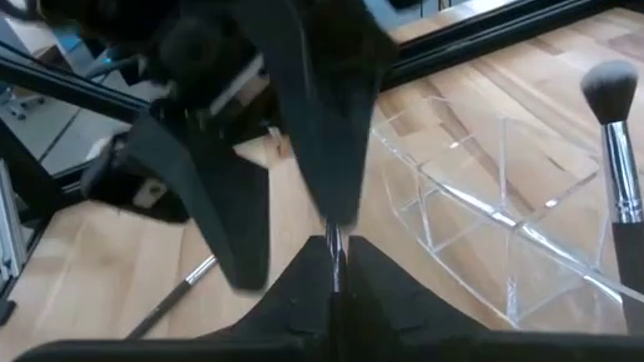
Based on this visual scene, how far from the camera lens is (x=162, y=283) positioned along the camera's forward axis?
0.339m

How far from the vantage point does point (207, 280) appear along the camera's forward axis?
328mm

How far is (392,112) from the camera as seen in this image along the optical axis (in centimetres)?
44.5

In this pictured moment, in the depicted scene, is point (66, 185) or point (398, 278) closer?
point (398, 278)

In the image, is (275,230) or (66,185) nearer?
(275,230)

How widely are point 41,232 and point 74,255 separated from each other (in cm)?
9.6

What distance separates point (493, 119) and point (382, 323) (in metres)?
0.360

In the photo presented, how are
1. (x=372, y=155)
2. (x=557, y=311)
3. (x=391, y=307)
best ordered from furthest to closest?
(x=372, y=155), (x=557, y=311), (x=391, y=307)

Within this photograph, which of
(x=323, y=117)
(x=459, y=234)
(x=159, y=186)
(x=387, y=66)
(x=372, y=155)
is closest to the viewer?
(x=323, y=117)

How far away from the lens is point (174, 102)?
0.531 feet

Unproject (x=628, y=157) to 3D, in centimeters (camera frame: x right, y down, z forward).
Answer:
(13.2, -1.0, 18.3)

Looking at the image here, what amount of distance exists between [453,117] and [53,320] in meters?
0.417

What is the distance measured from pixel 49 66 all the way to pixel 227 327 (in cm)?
35.4

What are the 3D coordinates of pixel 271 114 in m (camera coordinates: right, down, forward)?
(-0.023, -0.031, 0.186)

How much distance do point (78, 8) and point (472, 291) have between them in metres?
0.251

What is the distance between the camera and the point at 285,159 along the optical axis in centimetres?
43.6

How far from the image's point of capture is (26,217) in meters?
0.481

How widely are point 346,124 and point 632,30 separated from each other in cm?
45.8

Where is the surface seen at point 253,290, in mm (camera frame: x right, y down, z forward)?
(-20, 33, 120)

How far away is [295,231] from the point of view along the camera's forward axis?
1.128ft

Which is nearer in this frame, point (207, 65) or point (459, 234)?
point (207, 65)

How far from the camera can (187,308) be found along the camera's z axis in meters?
0.310

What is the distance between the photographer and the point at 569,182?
0.992 feet
